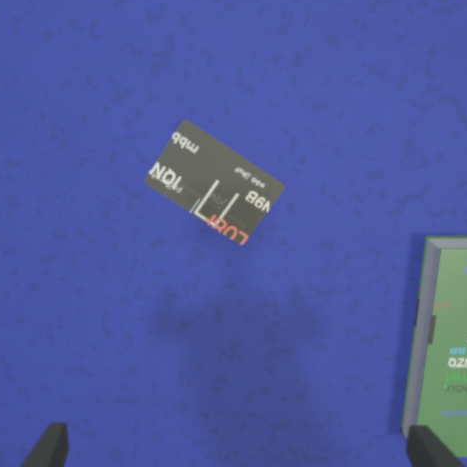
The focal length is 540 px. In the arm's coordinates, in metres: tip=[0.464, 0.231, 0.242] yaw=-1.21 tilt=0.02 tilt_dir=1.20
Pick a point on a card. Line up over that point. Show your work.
Card: pixel (213, 182)
Where the gripper would land: (213, 169)
Error right in the image ≈ 0.001 m
Error up in the image ≈ -0.010 m
Image right, in the arm's axes = (cos(yaw), sin(yaw)) = (cos(-1.21), sin(-1.21)) = (0.353, -0.936)
Image up, in the arm's axes = (-sin(yaw), cos(yaw)) = (0.936, 0.353)
Move = error right × image right + error up × image up = 0.001 × (0.353, -0.936) + (-0.010) × (0.936, 0.353) = (-0.009, -0.004) m
New position = tip + move = (0.464, 0.231) + (-0.009, -0.004) = (0.455, 0.227) m
Distance to move = √((-0.009)² + (-0.004)²) = 0.010 m
Lined up before the move (within 0.02 m)? 0.010 < 0.02, so yes
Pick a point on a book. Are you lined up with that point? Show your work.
Book: pixel (459, 345)
Where the gripper would land: (213, 169)
Error right in the image ≈ 0.178 m
Error up in the image ≈ -0.121 m
Image right, in the arm's axes = (cos(yaw), sin(yaw)) = (cos(-1.21), sin(-1.21)) = (0.353, -0.936)
Image up, in the arm's axes = (-sin(yaw), cos(yaw)) = (0.936, 0.353)
Move = error right × image right + error up × image up = 0.178 × (0.353, -0.936) + (-0.121) × (0.936, 0.353) = (-0.050, -0.209) m
New position = tip + move = (0.464, 0.231) + (-0.050, -0.209) = (0.414, 0.022) m
Distance to move = √((-0.050)² + (-0.209)²) = 0.215 m
Lined up (within 0.02 m)? 0.215 ≥ 0.02, so no
